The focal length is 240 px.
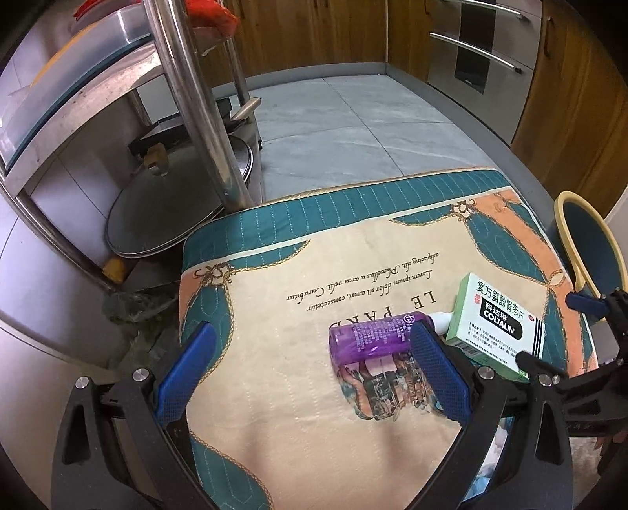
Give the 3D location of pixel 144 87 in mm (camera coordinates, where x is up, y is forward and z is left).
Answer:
(577, 512, 563)

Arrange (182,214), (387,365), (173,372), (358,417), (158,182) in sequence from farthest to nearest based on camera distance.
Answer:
(158,182) > (182,214) > (387,365) > (358,417) > (173,372)

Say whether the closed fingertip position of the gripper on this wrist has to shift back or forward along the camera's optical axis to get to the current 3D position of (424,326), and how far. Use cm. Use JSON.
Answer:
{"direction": "back", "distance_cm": 3.4}

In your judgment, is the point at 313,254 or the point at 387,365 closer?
the point at 387,365

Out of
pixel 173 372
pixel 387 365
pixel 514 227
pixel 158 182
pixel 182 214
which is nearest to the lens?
pixel 173 372

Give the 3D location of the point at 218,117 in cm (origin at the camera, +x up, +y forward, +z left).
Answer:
(14.1, 20.0, 9.2)

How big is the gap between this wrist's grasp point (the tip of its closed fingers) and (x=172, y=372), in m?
0.079

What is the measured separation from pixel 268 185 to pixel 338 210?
0.445m

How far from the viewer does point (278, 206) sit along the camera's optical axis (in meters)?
0.287

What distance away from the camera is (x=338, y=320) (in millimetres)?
217

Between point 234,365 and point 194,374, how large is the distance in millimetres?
134

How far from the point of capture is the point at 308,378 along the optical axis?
191 millimetres

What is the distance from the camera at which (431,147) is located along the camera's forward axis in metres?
0.724

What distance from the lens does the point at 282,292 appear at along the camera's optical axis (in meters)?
0.238

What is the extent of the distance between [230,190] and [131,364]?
0.372 m

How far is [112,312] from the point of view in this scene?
357 millimetres

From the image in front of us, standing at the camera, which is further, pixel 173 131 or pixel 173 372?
pixel 173 131

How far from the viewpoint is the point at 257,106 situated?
1.821ft

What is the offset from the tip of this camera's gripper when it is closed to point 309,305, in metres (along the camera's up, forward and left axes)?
(-0.011, 0.097, 0.001)

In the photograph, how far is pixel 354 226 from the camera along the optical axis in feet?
0.891

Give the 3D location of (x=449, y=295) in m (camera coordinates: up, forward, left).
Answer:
(-0.039, 0.218, -0.143)

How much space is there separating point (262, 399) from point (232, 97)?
60.51 inches

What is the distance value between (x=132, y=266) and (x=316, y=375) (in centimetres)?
32.2

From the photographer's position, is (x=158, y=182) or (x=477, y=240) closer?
(x=477, y=240)

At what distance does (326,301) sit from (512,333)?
7.40 inches

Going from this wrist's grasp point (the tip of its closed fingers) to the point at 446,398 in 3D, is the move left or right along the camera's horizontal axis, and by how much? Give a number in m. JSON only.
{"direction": "right", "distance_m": 0.049}

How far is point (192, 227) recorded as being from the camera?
303mm
